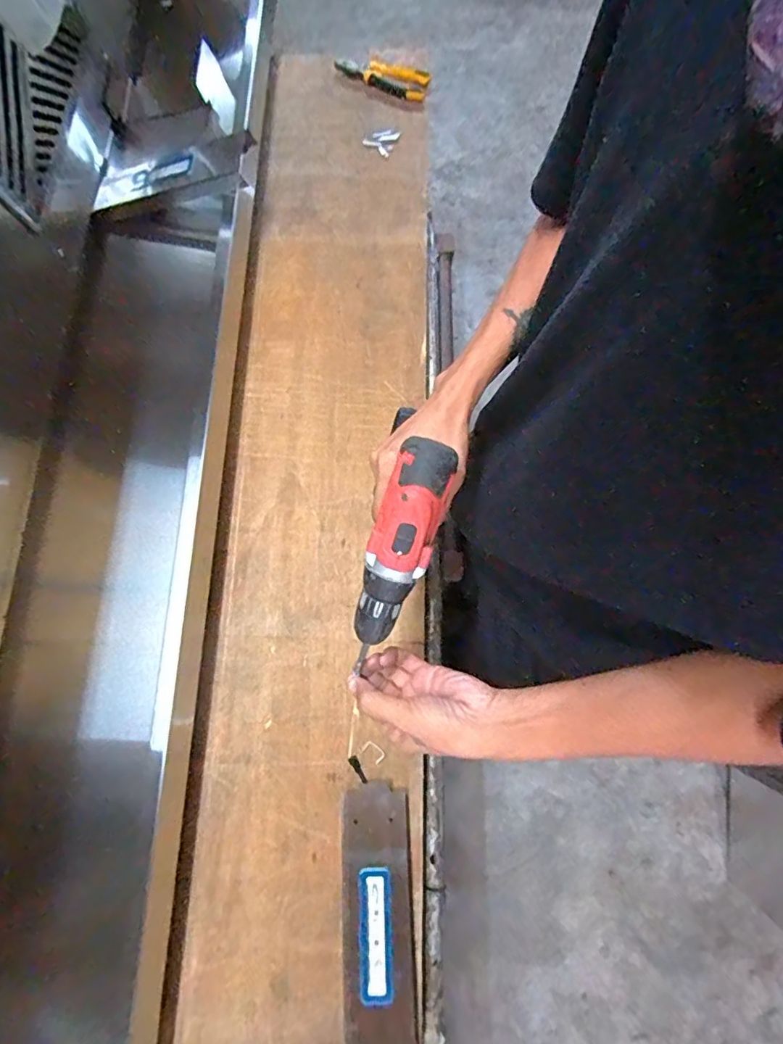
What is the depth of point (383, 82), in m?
0.861
